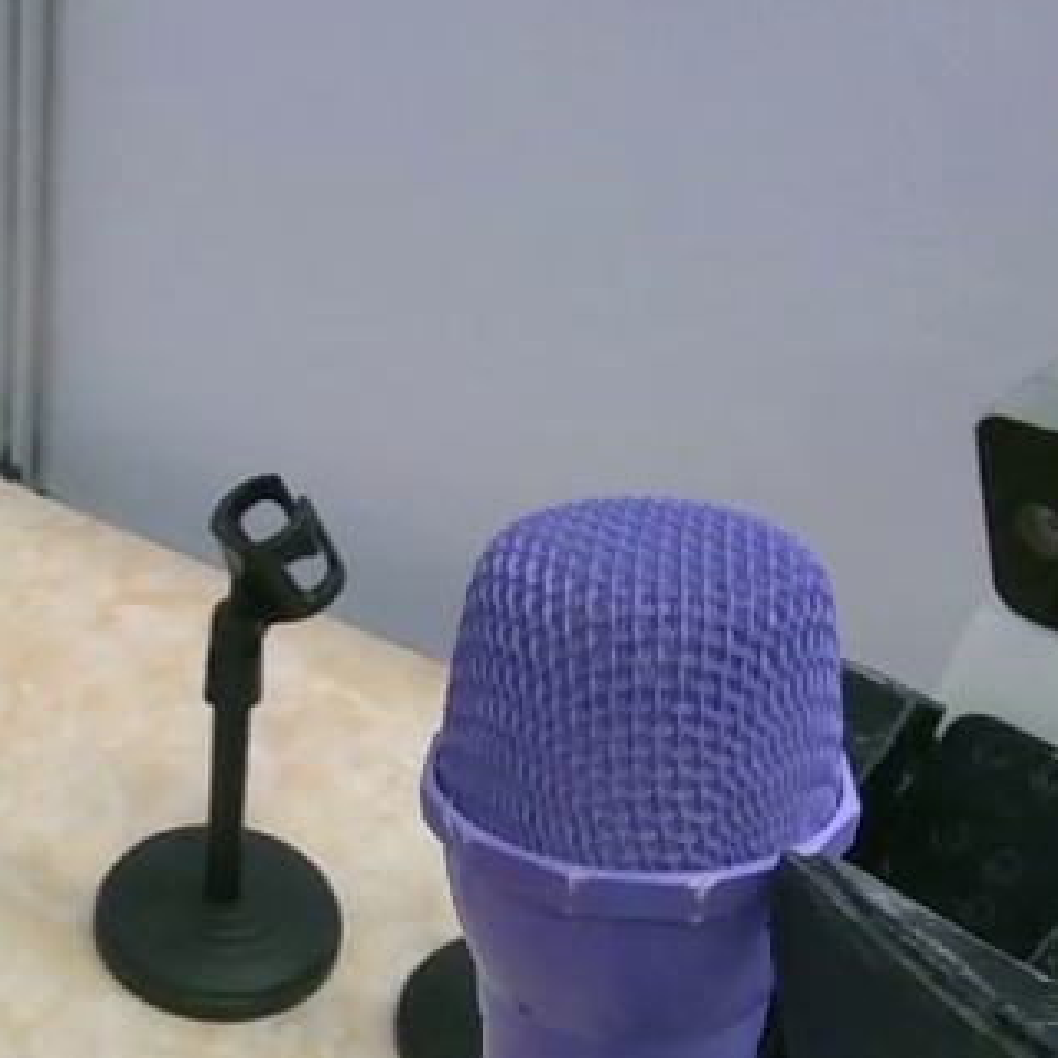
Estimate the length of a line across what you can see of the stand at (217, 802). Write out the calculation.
True span ≈ 21.9 cm
Edges: (215, 1020), (220, 504)
Span in pixels = √((220 − 215)² + (1020 − 504)²) = 516 px
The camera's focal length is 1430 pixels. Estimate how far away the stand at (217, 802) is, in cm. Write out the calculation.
Depth = focal length × true span ÷ span in pixels = 1430 × 21.9 ÷ 516 = 60.7 cm
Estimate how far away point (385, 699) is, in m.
0.827
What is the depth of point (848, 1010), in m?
0.127
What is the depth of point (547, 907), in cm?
15.3
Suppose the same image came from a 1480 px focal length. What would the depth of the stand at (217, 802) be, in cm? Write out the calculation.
Depth = focal length × true span ÷ span in pixels = 1480 × 21.9 ÷ 516 = 62.8 cm
